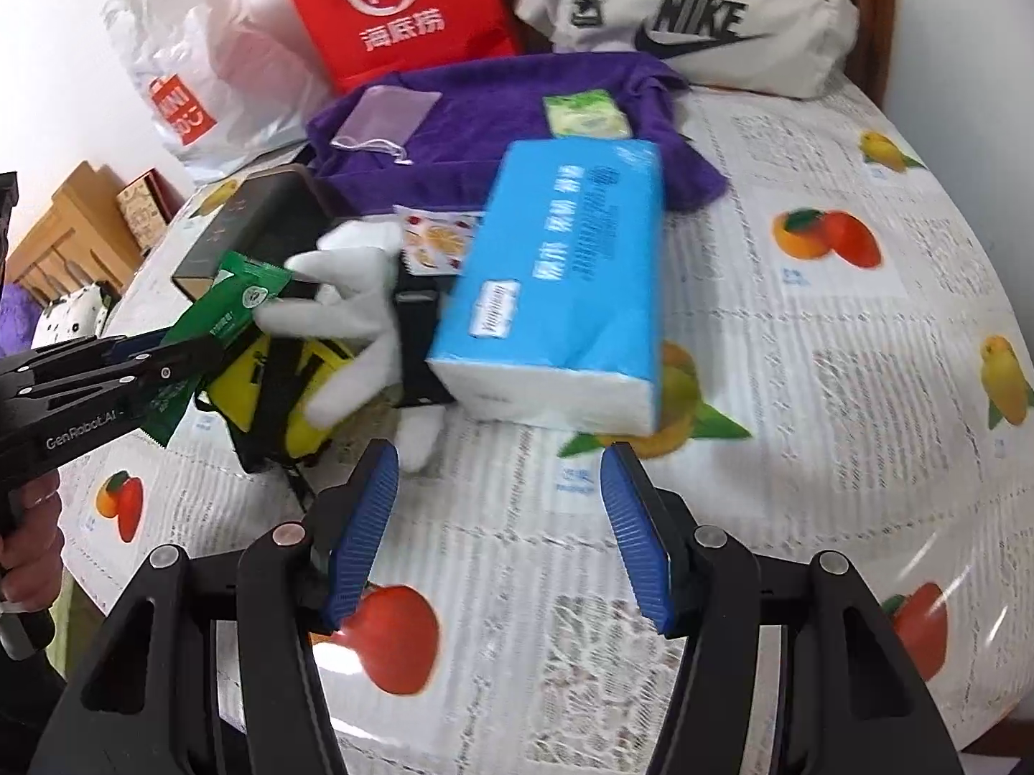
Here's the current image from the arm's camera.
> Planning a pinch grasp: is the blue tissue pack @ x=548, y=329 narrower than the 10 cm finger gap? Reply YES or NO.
YES
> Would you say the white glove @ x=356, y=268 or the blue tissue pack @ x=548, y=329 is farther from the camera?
That would be the white glove.
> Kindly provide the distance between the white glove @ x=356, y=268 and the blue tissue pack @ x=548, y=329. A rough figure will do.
Roughly 13 cm.
